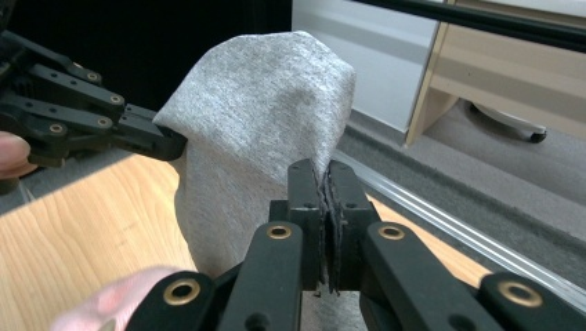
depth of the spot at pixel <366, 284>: 7.3 cm.
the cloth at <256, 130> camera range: 14.4 cm.
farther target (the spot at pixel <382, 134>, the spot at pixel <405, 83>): The spot at pixel <382, 134>.
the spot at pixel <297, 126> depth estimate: 12.6 cm.
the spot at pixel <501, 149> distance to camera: 142.2 cm.
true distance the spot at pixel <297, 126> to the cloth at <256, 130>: 2.6 cm.
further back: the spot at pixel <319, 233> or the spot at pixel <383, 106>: The spot at pixel <383, 106>.
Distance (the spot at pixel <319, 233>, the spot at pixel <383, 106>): 147.6 cm.
